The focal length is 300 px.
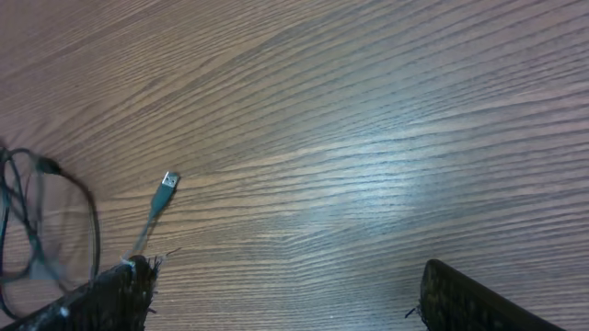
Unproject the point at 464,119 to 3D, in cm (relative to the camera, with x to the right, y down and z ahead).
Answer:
(13.3, -3.5, 22.9)

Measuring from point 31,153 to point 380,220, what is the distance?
44.3 centimetres

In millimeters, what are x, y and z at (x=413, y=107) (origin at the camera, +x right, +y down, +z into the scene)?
(99, -46, 242)

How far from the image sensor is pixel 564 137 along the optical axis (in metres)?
0.207

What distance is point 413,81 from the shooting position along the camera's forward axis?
0.244 meters

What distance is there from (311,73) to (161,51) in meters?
0.183

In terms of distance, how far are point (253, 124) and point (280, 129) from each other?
0.028 meters

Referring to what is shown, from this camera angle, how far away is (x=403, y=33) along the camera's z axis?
252 millimetres

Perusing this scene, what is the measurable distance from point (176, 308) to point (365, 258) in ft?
0.626

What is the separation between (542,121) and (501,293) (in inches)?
4.96

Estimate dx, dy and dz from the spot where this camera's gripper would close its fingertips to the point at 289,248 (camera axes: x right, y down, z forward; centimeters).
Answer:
(-0.2, 3.9, 16.6)

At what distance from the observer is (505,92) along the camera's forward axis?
8.73 inches

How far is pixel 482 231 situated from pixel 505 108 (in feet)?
0.306

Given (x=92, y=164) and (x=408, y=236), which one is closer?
(x=408, y=236)

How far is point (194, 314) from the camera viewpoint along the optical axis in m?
0.282

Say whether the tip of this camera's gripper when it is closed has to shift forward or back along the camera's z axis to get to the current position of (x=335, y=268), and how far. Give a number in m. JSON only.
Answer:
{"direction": "forward", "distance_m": 0.151}

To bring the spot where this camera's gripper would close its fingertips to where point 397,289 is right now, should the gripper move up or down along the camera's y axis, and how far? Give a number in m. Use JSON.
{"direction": "down", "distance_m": 0.062}

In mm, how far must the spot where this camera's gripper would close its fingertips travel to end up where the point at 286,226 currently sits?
170

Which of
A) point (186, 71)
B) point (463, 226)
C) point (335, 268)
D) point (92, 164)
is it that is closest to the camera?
point (463, 226)

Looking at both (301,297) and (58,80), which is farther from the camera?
(58,80)

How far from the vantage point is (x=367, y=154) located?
249mm

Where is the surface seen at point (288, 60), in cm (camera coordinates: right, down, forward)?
(-0.3, -9.9, 28.4)

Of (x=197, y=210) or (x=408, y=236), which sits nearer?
(x=408, y=236)

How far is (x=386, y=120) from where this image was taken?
248mm

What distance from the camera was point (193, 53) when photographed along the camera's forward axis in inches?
12.66

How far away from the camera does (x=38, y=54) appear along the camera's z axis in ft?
1.344

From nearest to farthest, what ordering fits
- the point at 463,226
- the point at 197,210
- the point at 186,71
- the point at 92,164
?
the point at 463,226 → the point at 197,210 → the point at 186,71 → the point at 92,164
